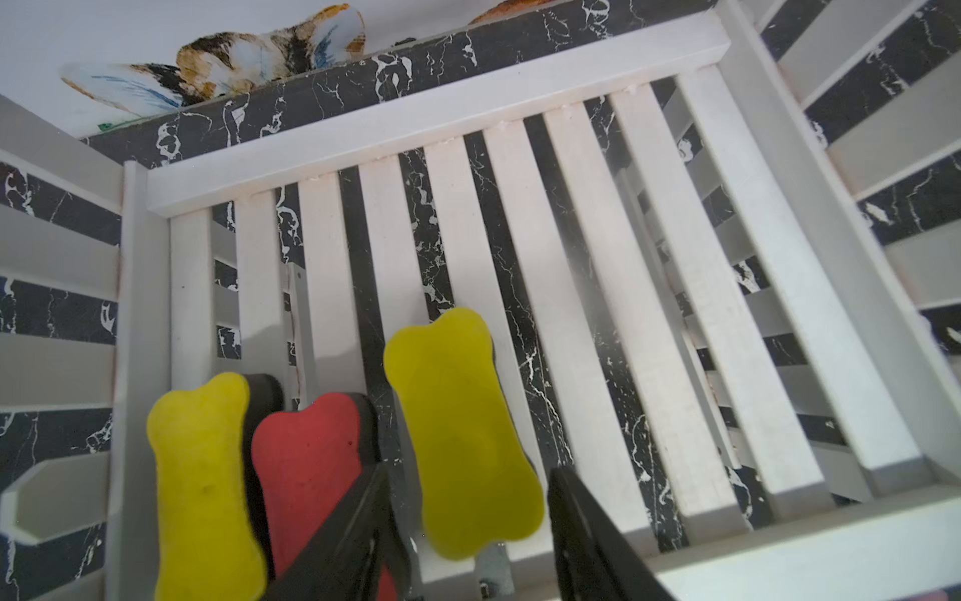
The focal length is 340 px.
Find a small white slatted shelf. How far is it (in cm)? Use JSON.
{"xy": [415, 112], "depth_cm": 15.3}
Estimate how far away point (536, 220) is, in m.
0.144
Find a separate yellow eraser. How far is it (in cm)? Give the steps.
Position in the image: (463, 437)
Endpoints: (414, 449), (511, 416)
Span in the image = √((511 − 414)² + (449 − 416)²) = 102 px
Real span ≈ 3.3 cm
Distance = focal length × real span ÷ span in the image = 340 × 3.3 ÷ 102 = 11.0 cm
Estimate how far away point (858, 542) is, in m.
0.100
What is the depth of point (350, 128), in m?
0.153
